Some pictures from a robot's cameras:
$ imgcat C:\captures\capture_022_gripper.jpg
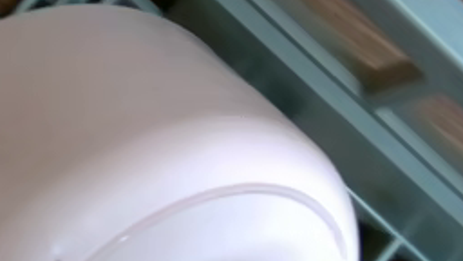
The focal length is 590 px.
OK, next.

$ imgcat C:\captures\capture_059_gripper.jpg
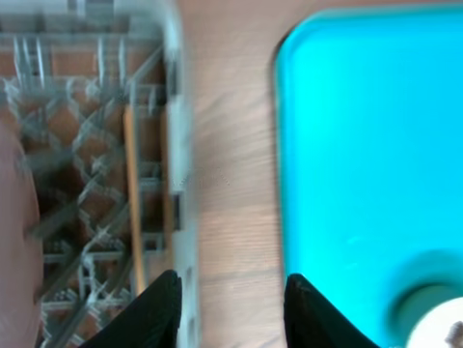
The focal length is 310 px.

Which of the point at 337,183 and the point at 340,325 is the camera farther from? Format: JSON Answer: {"result": "point at 337,183"}
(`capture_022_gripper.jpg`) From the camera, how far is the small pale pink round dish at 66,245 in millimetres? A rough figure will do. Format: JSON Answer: {"result_mm": 82}
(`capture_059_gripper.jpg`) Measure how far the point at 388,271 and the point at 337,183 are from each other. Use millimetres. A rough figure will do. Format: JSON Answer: {"result_mm": 129}
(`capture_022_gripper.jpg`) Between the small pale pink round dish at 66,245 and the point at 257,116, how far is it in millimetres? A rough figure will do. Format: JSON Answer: {"result_mm": 41}
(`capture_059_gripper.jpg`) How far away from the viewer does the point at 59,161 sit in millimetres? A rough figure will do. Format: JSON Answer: {"result_mm": 291}
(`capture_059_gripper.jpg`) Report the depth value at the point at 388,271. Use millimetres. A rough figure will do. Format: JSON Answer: {"result_mm": 364}
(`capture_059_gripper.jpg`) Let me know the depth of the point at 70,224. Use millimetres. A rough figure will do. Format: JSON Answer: {"result_mm": 311}
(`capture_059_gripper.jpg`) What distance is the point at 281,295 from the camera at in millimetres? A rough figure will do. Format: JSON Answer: {"result_mm": 361}
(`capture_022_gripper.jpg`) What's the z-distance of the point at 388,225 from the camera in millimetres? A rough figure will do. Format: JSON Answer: {"result_mm": 203}
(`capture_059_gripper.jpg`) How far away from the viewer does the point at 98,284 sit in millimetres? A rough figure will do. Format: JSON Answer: {"result_mm": 326}
